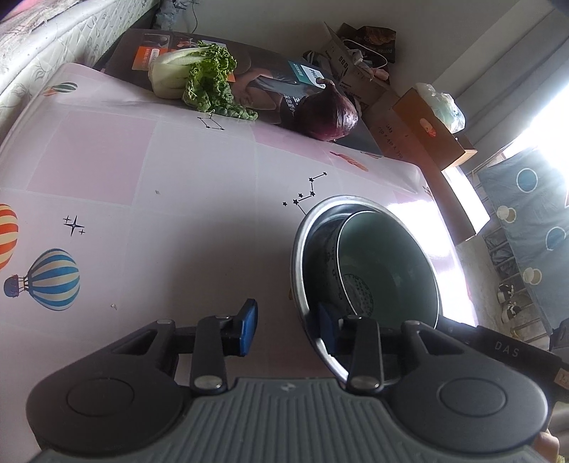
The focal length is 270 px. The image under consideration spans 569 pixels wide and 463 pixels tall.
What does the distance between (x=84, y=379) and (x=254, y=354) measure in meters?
0.132

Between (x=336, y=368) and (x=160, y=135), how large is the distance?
23.9cm

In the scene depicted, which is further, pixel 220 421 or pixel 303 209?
pixel 303 209

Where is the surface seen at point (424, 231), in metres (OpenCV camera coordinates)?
(0.207, -0.018, 0.360)

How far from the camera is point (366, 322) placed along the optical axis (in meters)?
0.098

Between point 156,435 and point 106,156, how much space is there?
21.9 centimetres

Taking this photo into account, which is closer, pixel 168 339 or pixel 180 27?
pixel 168 339

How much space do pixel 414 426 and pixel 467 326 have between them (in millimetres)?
170

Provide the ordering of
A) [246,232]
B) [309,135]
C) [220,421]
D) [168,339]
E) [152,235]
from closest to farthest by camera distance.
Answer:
1. [220,421]
2. [168,339]
3. [152,235]
4. [246,232]
5. [309,135]

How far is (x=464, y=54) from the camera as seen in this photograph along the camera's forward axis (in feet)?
2.734

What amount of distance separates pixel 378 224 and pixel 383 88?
135.4 centimetres

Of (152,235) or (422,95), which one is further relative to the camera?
(422,95)

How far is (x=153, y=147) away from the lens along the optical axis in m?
0.205

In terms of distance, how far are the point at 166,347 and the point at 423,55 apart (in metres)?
1.619

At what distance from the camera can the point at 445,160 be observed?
760 mm

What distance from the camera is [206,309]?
17.1cm

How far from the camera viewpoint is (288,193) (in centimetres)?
25.4

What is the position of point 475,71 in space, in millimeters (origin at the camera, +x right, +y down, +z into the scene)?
(999, -907, 906)

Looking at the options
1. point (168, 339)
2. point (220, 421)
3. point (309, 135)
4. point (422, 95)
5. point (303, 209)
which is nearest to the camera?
point (220, 421)

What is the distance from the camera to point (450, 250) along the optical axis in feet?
1.263

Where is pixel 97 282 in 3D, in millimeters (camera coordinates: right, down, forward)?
(-124, 25, 140)

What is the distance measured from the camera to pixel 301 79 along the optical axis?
523mm

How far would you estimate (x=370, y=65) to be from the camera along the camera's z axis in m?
1.167
